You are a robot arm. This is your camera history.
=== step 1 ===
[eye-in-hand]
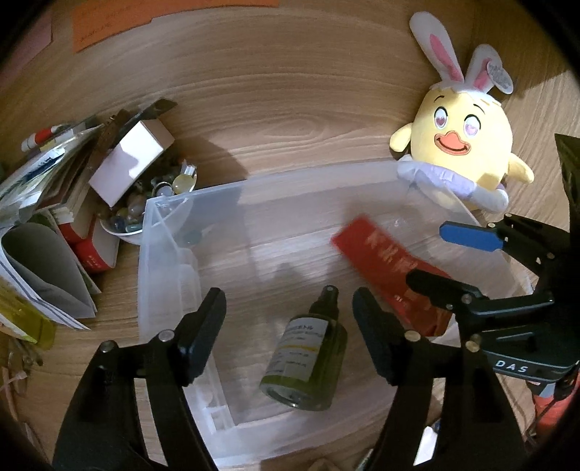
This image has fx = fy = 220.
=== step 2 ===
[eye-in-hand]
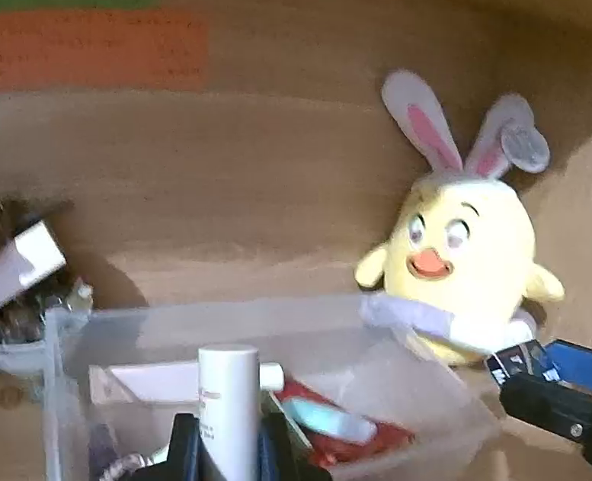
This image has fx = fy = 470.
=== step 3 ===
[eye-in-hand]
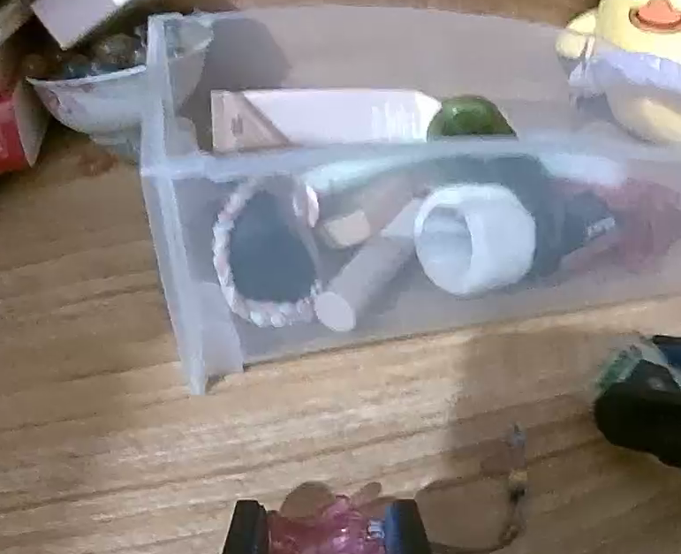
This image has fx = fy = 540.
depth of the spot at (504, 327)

7.5 in

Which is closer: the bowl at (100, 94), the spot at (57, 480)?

the spot at (57, 480)

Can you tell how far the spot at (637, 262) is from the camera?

7.5 in

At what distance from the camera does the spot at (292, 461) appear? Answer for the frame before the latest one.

3.5 in

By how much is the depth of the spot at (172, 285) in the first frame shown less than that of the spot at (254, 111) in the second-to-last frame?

10.3 in

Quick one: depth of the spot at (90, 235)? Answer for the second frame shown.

14.6 in

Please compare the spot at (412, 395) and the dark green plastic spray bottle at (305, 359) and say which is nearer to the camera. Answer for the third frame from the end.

the spot at (412, 395)

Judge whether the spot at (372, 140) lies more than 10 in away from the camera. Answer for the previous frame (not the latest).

yes

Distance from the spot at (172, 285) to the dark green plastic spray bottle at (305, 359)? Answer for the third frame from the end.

3.8 in

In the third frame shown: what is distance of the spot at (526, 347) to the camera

7.3 in

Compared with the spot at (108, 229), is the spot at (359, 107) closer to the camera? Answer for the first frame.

no

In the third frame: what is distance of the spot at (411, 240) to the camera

5.9 in

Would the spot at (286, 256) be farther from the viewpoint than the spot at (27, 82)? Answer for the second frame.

yes

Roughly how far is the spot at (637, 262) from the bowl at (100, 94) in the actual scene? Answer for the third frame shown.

9.9 in

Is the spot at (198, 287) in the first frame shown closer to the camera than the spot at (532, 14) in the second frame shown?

yes

